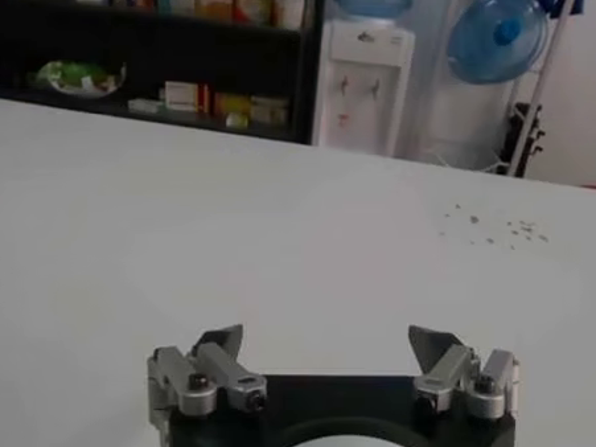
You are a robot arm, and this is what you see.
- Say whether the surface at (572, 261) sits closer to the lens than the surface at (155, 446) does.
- no
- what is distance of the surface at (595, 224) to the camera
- approximately 48.1 centimetres
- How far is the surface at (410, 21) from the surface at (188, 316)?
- approximately 164.1 centimetres
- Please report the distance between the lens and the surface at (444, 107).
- approximately 178.2 centimetres
